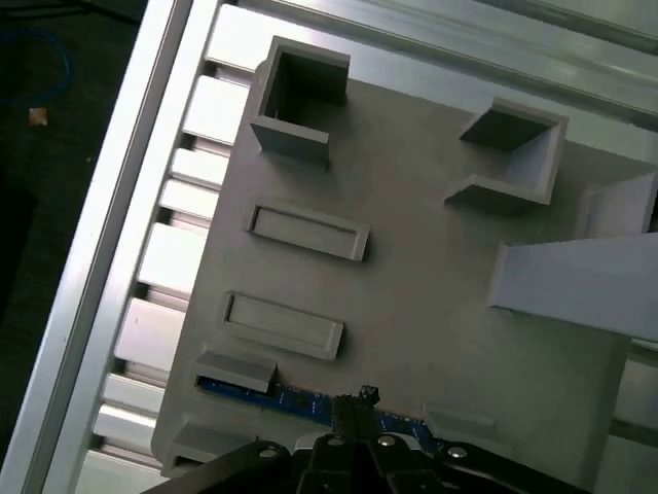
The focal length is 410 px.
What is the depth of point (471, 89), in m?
0.21
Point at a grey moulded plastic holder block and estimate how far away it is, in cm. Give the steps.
Location: (526, 133)
Endpoints: (493, 212), (520, 104)
Size in pixels = sqrt((520 - 493)^2 + (212 - 104)^2) = 111 px
Actual size ≈ 4.9 cm
Depth = focal length * actual size / size in pixels = 410 * 4.9 / 111 = 18.1 cm
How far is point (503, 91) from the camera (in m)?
0.21
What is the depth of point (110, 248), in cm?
20.7
